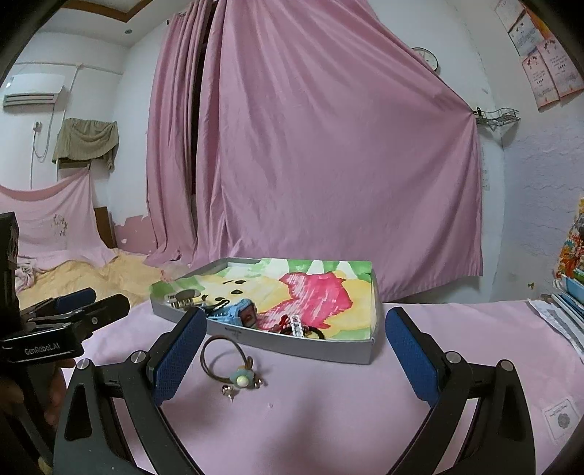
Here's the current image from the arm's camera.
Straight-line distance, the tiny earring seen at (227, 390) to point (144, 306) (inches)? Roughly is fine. 11 in
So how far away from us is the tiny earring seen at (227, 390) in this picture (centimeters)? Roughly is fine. 18 cm
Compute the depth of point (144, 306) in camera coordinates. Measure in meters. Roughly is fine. 0.34 m
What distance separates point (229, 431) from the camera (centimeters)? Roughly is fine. 14 cm
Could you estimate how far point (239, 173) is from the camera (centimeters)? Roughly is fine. 109 cm
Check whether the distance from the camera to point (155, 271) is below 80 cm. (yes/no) No
